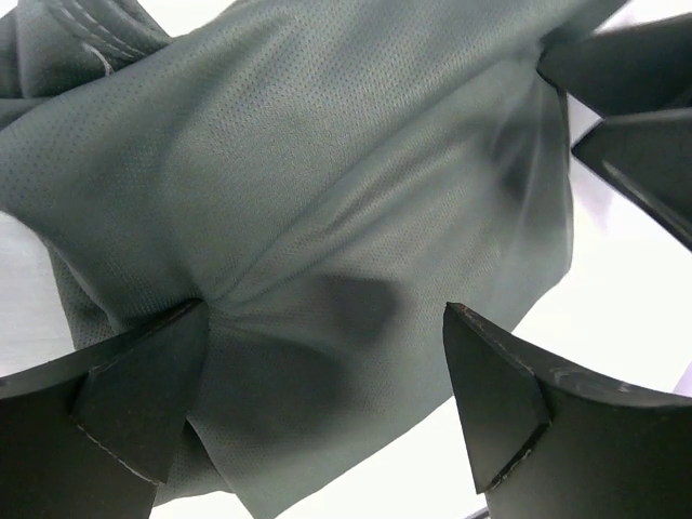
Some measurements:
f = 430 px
Between the point at (82, 433) and the cloth near (324, 195), what's closest to the camera?
[A] the cloth near (324, 195)
[B] the point at (82, 433)
=> B
What's the range from the camera to the point at (404, 92)?
[A] 26.5 centimetres
[B] 6.9 centimetres
[C] 13.5 centimetres
[D] 52.2 centimetres
=> C
From the camera, how far is the point at (357, 218)?
[A] 31.7 centimetres
[B] 15.7 centimetres
[C] 22.3 centimetres
[D] 11.1 centimetres
=> B
Straight-line distance, the point at (230, 479) to the cloth near (324, 195)?
[A] 6.1 centimetres
[B] 10.6 centimetres
=> B
I'm trying to tell which is farther from the camera, the point at (603, 402) or the point at (291, 333).
[A] the point at (291, 333)
[B] the point at (603, 402)
=> A
